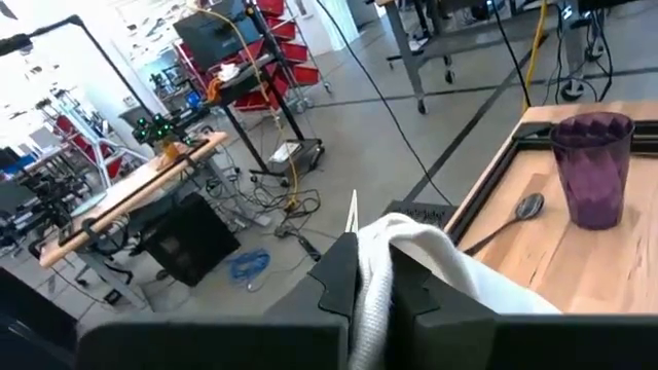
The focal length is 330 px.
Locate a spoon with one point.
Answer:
(510, 218)

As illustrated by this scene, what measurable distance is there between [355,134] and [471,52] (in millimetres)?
1606

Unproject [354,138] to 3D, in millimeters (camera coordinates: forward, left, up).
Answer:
(3139, -213, 469)

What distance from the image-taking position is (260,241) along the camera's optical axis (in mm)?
2438

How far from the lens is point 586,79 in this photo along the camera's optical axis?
7.052 ft

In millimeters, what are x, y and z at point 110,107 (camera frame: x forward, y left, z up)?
(3478, 2331, 852)

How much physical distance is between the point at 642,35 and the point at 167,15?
15.454 feet

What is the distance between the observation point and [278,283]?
1982 millimetres

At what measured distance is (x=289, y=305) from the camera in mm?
59

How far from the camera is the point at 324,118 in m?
3.96

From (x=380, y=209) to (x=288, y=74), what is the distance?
213.5cm

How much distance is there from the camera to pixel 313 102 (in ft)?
14.58

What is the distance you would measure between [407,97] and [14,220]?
319.6 centimetres

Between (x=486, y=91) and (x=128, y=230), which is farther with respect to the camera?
(x=486, y=91)

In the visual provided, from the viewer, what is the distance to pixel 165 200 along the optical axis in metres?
2.31

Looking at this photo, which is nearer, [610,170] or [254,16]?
[610,170]

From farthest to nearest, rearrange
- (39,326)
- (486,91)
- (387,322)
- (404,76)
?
(404,76) → (486,91) → (39,326) → (387,322)

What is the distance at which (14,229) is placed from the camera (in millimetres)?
1944
